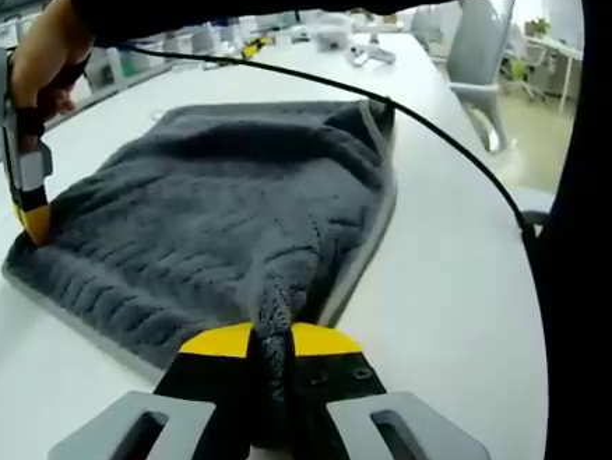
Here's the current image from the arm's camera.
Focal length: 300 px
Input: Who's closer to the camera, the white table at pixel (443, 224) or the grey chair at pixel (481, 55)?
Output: the white table
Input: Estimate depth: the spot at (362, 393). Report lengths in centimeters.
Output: around 7.4 centimeters
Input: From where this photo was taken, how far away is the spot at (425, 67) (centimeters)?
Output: around 59.4 centimeters
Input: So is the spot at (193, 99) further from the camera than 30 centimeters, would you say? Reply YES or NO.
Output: YES
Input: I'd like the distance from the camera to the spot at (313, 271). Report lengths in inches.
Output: around 5.4 inches
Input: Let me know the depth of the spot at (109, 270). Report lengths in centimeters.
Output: around 15.6 centimeters
